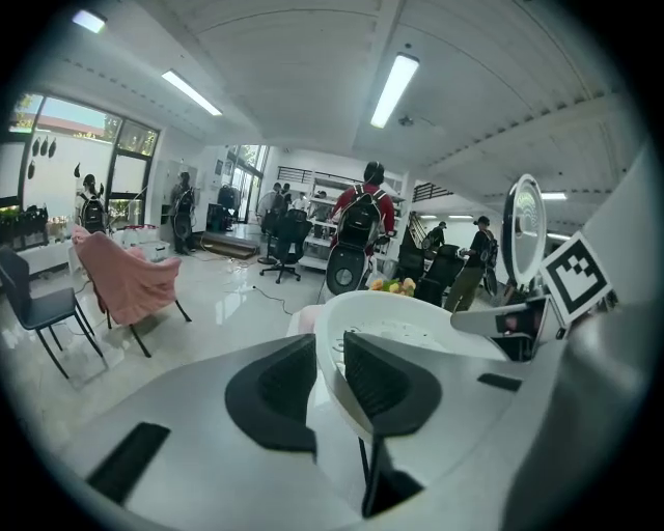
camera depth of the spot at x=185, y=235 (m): 2.47
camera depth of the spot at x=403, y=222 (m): 3.18
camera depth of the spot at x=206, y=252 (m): 2.77
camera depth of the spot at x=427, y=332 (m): 0.18
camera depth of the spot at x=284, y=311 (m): 1.67
